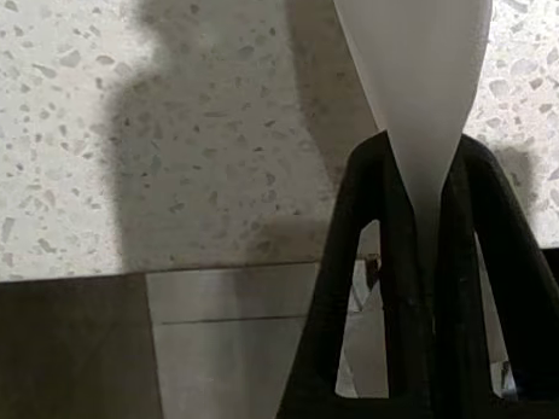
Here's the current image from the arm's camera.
Find the real distance, not the image one, between point (285,320) and point (7,233). Roughly is fine.
Answer: 100 centimetres.
Find the real distance, not the image one, between point (512,104) and point (256,93). Roughly is fine.
Answer: 7 centimetres.
Find the real distance, not the image one, between point (260,36) and point (11,315). Roughly is fine.
Answer: 60 centimetres.
